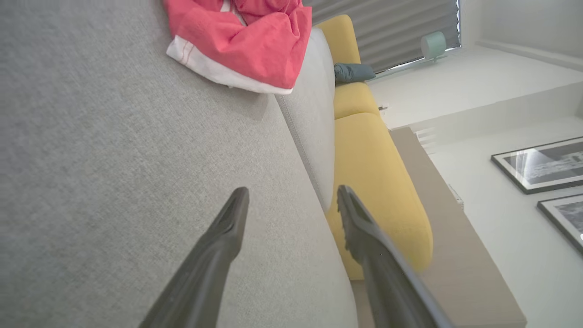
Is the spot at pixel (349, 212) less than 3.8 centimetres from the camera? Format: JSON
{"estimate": false}

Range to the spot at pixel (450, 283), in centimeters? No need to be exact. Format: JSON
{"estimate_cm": 82}

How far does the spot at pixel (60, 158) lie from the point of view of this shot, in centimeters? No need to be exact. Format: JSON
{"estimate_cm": 11}

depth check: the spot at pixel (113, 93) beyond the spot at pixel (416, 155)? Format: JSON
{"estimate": false}

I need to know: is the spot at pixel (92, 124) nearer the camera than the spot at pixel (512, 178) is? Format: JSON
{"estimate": true}

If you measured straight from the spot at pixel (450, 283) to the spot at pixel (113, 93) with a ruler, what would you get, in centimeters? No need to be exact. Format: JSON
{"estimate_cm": 109}

